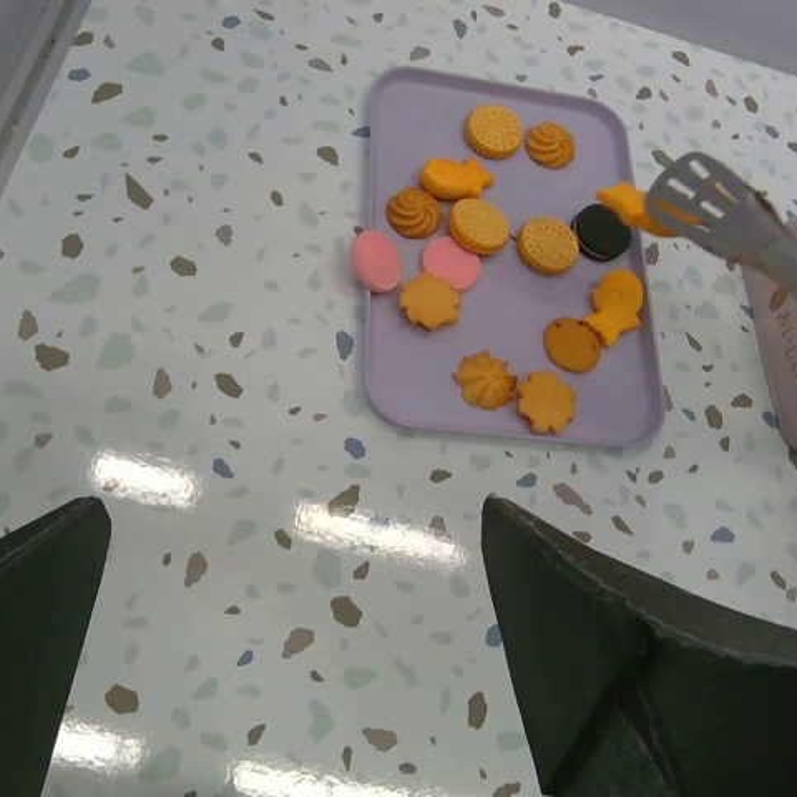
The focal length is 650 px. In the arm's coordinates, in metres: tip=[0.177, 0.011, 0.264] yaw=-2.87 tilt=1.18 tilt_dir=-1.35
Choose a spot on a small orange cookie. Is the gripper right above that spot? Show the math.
Small orange cookie: pixel (477, 224)
Spot straight below the gripper: (246, 583)
Error right in the image ~ 0.156 m
Error up in the image ~ 0.254 m
Image right, in the arm's axes = (cos(yaw), sin(yaw)) = (cos(-2.87), sin(-2.87)) = (-0.963, -0.268)
Image up, in the arm's axes = (-sin(yaw), cos(yaw)) = (0.268, -0.963)
Move = error right * image right + error up * image up = 0.156 * (-0.963, -0.268) + 0.254 * (0.268, -0.963) = (-0.082, -0.286) m
New position = tip + move = (0.177, 0.011) + (-0.082, -0.286) = (0.095, -0.275) m
Length of the move = sqrt((-0.082)**2 + (-0.286)**2) = 0.298 m
Lined up (within 0.02 m)? 0.298 >= 0.02, so no
